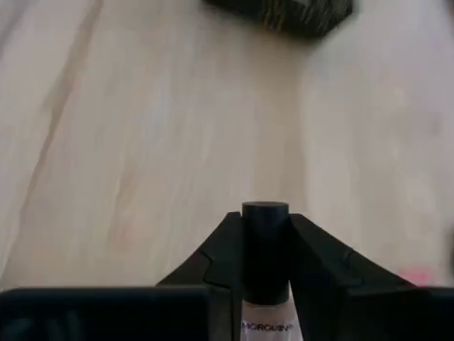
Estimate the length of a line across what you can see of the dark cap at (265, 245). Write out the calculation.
Real size ≈ 3.1 cm
Edges: (265, 202), (265, 304)
Size in pixels = 304 - 202 = 102 px
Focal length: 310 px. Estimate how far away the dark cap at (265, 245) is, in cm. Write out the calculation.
Distance from the camera = focal length × real size / size in pixels = 310 × 3.1 / 102 = 9.4 cm
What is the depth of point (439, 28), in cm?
44.6
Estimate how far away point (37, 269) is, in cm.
15.9
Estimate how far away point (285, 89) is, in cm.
28.4
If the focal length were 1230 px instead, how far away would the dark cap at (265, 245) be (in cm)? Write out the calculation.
Distance from the camera = focal length × real size / size in pixels = 1230 × 3.1 / 102 = 37.4 cm
